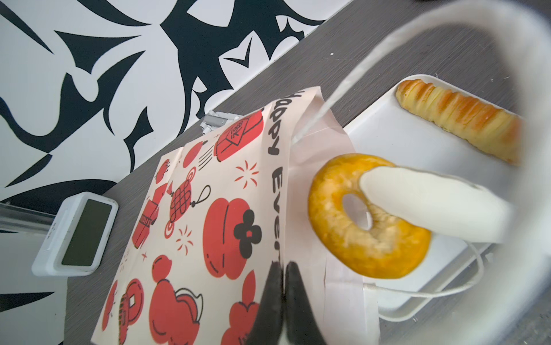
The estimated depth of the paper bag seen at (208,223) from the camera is 13.8 cm.
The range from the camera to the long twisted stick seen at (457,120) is 26.7 cm.
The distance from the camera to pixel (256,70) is 51.8 cm.
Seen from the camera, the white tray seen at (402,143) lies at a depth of 29.9 cm.
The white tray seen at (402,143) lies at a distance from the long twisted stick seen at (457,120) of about 7.0 cm.
